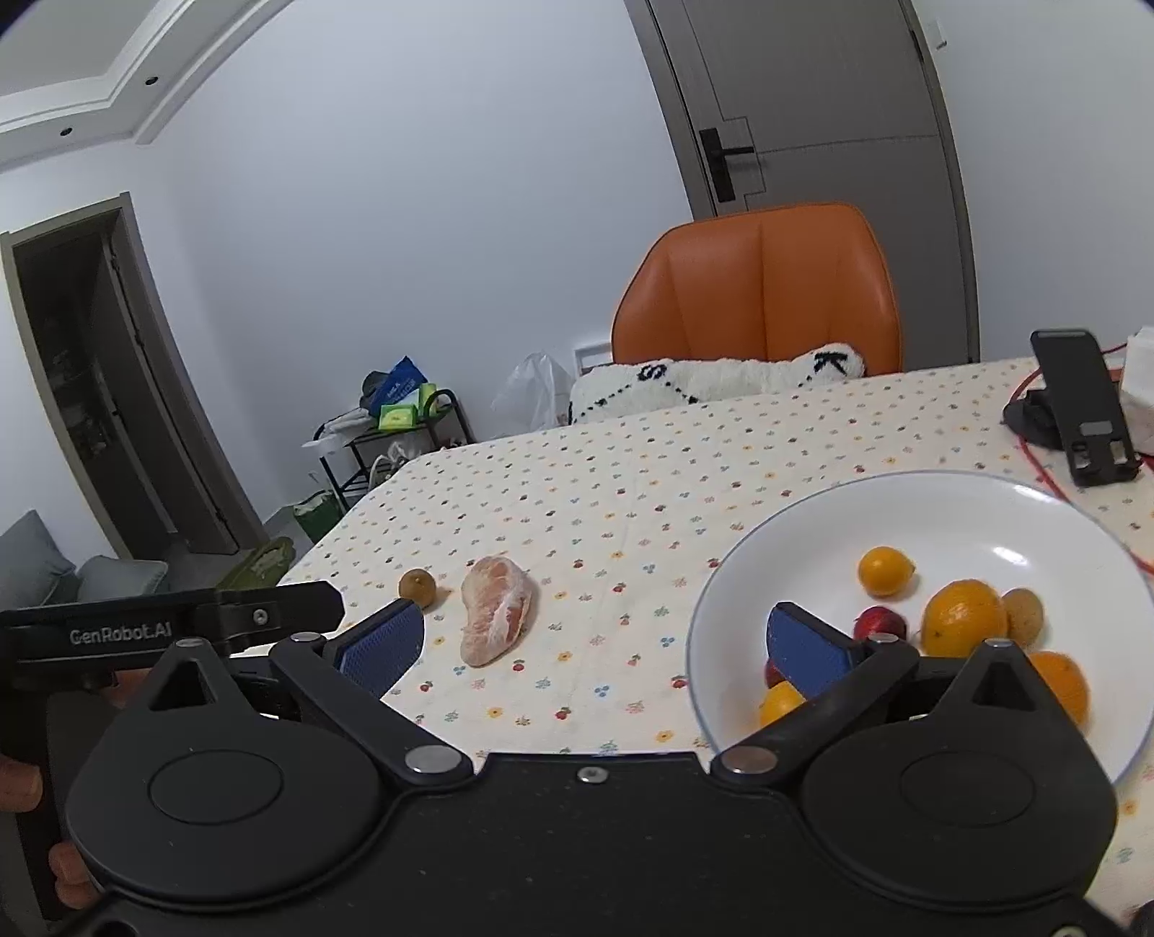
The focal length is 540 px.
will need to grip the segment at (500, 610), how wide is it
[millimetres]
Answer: 40 millimetres
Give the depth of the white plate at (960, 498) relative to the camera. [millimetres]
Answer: 230 millimetres
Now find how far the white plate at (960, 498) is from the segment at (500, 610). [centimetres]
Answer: 25.8 centimetres
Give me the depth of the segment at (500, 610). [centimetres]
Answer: 29.6 centimetres
